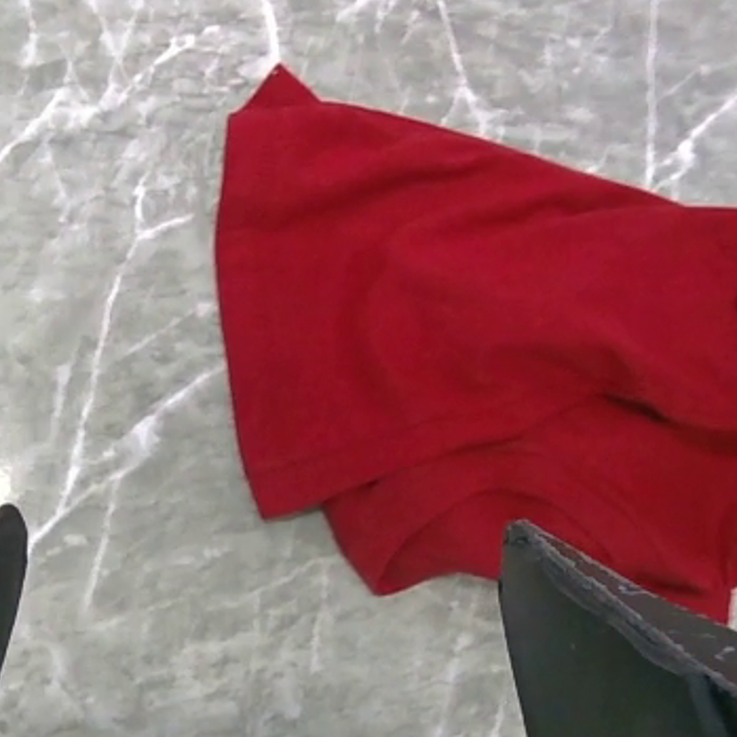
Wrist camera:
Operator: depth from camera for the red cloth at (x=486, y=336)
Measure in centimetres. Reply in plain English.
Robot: Approximately 37.4 cm.
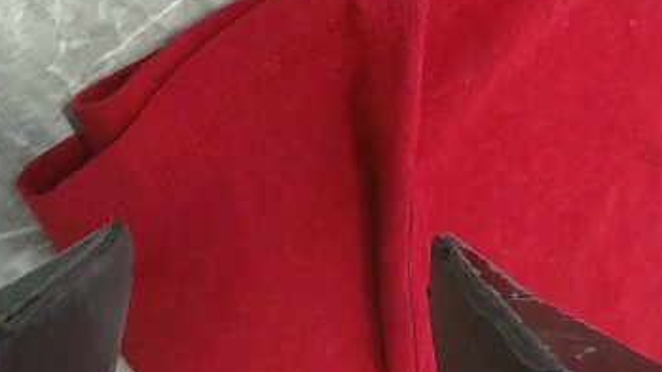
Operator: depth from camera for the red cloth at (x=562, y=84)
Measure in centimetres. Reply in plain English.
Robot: Approximately 30.8 cm.
